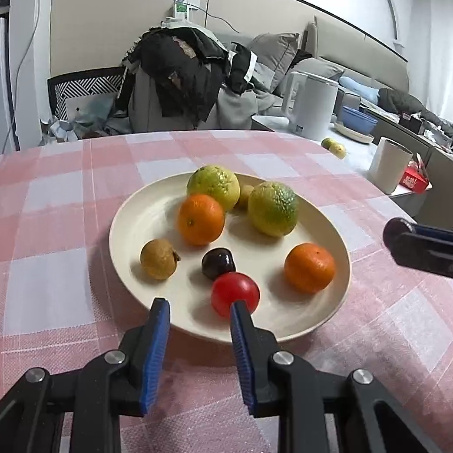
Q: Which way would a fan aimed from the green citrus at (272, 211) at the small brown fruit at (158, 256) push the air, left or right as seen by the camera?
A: left
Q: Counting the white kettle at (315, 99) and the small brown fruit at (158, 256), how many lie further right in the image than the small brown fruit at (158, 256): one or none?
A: one
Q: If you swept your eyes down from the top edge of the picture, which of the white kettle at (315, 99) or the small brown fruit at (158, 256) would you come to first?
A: the white kettle
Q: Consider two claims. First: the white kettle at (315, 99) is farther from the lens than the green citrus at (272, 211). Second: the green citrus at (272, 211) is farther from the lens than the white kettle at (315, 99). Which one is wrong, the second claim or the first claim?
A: the second claim
